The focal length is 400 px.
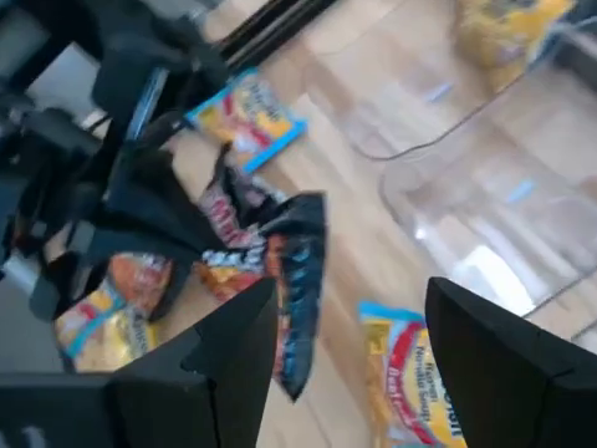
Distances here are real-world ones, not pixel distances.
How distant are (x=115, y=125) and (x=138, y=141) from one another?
15 millimetres

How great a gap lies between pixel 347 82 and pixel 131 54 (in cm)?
38.8

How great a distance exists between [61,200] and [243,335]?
0.212m

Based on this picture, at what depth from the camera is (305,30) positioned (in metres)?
0.610

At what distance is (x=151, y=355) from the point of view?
0.212 ft

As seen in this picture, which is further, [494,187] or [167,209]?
[494,187]

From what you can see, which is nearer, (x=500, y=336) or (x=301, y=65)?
(x=500, y=336)

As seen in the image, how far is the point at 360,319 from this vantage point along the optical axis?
436 mm

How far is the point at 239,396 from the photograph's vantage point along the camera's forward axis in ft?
0.228

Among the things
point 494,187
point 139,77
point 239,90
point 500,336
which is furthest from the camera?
point 239,90

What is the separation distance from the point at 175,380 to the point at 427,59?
544mm

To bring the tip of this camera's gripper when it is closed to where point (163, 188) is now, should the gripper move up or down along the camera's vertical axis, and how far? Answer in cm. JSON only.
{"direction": "up", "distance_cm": 4.1}

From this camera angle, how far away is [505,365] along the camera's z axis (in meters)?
0.065

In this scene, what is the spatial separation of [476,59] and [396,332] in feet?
1.072

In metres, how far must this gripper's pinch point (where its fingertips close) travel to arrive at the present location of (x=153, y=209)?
0.173

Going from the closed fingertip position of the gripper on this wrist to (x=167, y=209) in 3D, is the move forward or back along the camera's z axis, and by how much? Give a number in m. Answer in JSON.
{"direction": "forward", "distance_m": 0.136}

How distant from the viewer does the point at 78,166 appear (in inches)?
9.23

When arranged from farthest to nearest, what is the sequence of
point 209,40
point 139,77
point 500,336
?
point 209,40 → point 139,77 → point 500,336

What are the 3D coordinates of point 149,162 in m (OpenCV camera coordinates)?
(-0.089, -0.037, 0.246)

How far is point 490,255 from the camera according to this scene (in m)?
0.404

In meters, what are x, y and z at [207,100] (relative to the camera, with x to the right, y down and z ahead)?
(-0.136, -0.186, 0.611)

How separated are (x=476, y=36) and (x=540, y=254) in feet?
0.807

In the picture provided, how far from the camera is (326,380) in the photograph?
428mm

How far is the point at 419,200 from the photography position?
17.90 inches

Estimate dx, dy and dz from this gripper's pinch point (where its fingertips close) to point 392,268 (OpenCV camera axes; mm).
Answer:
(89, 30, 333)

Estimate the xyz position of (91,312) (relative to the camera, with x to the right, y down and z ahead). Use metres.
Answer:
(-0.275, 0.119, 0.544)

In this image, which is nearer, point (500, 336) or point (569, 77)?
point (500, 336)
